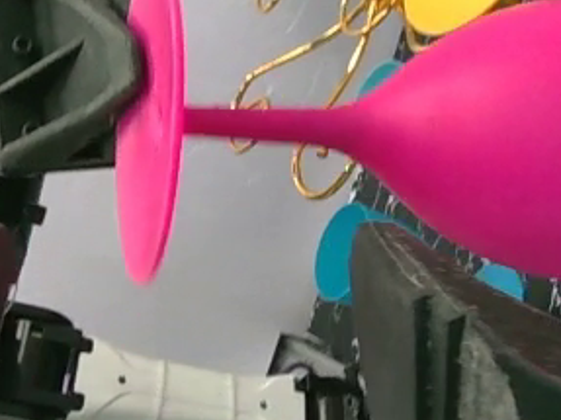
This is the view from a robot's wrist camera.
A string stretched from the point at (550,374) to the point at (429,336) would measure three centimetres.
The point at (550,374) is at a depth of eight centimetres.
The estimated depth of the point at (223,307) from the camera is ninety-eight centimetres.
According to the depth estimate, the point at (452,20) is thirty centimetres from the camera.
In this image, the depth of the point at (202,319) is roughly ninety-seven centimetres.
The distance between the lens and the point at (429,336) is eleven centimetres.
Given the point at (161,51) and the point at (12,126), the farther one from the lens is the point at (12,126).
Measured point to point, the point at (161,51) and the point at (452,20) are sixteen centimetres apart.
